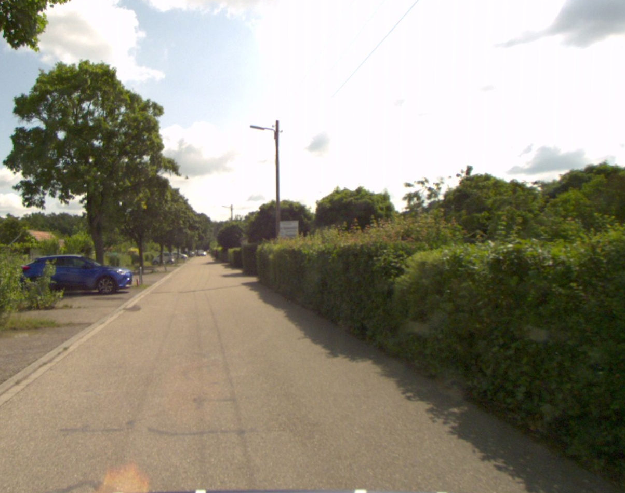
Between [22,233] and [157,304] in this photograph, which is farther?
[22,233]

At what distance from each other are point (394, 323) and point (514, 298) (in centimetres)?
267

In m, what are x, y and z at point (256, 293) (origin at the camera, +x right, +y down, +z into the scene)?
(-2.12, 1.70, 16.92)

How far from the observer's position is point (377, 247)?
8.20 meters

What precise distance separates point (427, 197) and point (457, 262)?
549 inches

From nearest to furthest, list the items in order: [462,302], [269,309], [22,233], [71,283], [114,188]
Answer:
[462,302] < [269,309] < [71,283] < [114,188] < [22,233]

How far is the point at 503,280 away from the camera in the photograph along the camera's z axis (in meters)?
5.00

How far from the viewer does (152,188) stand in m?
19.1

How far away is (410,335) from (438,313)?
659 mm

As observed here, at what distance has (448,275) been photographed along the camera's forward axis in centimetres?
612

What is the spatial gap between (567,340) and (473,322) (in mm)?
1411

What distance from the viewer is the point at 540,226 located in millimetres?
17863

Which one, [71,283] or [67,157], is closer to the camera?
[71,283]

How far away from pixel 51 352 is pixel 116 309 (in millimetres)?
5747

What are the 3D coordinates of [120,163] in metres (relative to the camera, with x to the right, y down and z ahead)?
(-7.94, -3.45, 18.32)

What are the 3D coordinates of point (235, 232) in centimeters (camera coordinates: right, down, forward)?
(-953, -165, 5533)

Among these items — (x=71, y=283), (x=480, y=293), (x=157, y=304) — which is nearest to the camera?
(x=480, y=293)

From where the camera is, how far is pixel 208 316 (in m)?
11.6

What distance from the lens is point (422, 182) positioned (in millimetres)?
18796

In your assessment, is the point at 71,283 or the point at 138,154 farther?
the point at 138,154

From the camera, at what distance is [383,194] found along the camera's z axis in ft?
92.5

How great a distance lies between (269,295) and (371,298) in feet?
30.0

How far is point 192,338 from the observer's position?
8.66 metres
